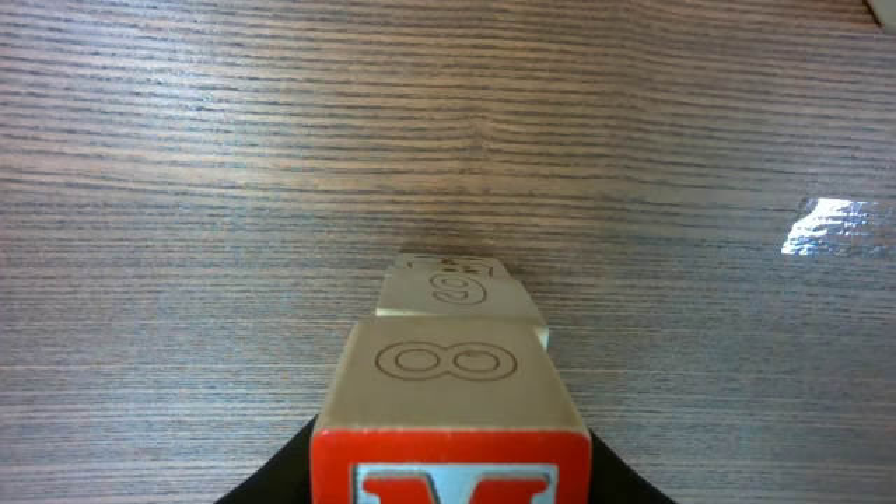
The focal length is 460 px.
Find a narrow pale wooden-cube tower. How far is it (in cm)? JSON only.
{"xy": [450, 427], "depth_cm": 6.0}
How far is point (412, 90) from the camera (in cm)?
12.5
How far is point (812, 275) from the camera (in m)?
0.143
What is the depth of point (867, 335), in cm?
14.8
